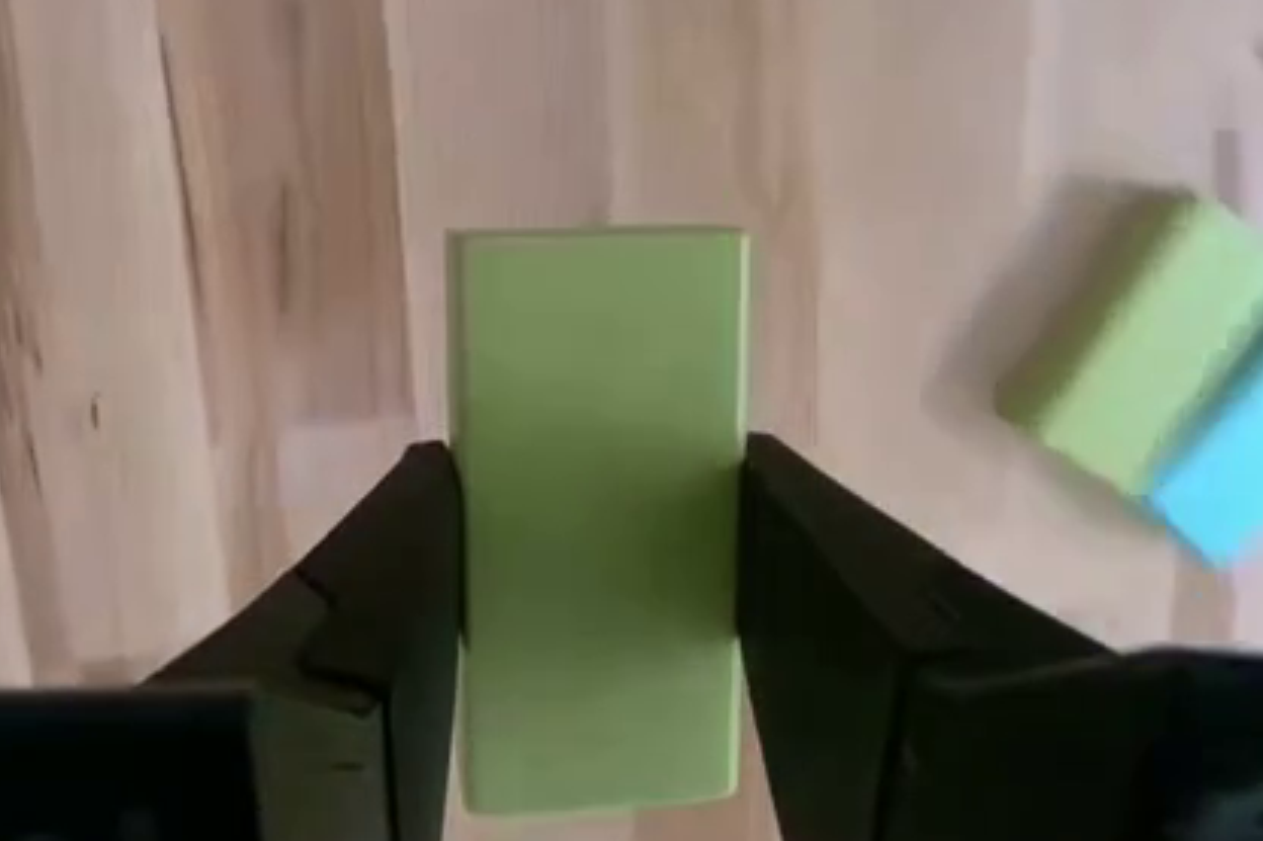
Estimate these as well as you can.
Please tell me how long the green block at x=1103, y=393 is.
About 6.0 cm.
need width of the green block at x=1103, y=393
About 3.4 cm.
